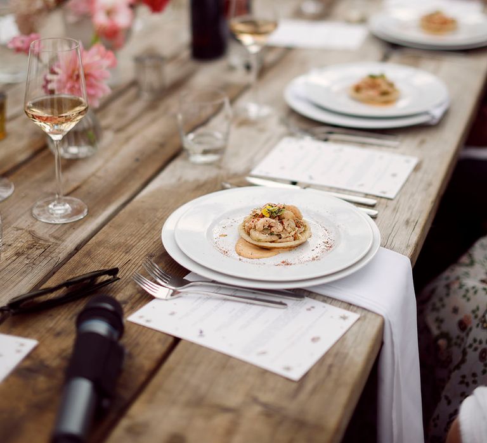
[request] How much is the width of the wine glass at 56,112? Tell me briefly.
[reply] Close to 74 mm.
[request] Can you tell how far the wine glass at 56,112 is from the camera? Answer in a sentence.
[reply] The depth is 1220 mm.
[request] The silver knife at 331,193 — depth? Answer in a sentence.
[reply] It's roughly 1356 mm from the lens.
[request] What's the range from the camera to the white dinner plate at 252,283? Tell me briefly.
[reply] Close to 1115 mm.
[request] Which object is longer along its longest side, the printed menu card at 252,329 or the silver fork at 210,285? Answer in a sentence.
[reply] The bigger one is the printed menu card.
